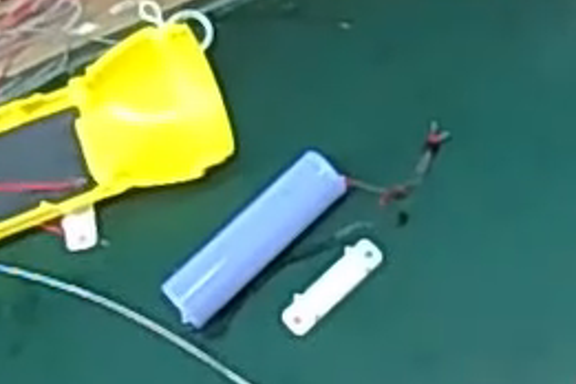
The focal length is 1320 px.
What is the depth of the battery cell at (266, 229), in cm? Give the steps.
Endpoints: (176, 313), (333, 165)
Actual size ≈ 7.0 cm
Size in pixels = √((333 − 176)² + (313 − 165)²) = 216 px
Distance from the camera = focal length × actual size / size in pixels = 1320 × 7.0 / 216 = 42.8 cm
